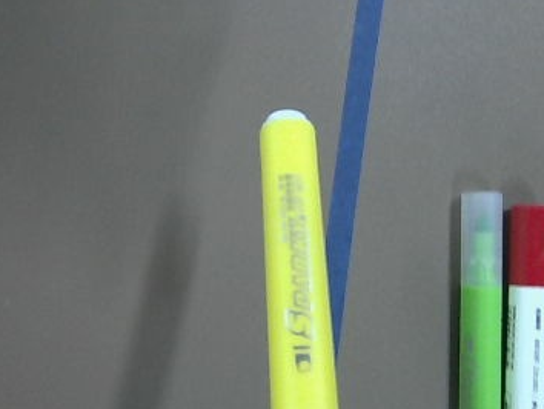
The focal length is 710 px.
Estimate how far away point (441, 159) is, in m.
0.279
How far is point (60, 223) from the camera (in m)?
0.261
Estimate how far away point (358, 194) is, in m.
0.275
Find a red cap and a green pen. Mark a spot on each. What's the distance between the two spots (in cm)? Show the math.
Red cap: at (532, 222), depth ≈ 27.1 cm
Green pen: at (481, 225), depth ≈ 27.3 cm
Difference in the image plane ≈ 1.8 cm
Depth difference = 27.3 − 27.1 = 0.2 cm
Distance = √(difference in the image plane² + depth difference²) = √(1.8² + 0.2²) = 1.8 cm
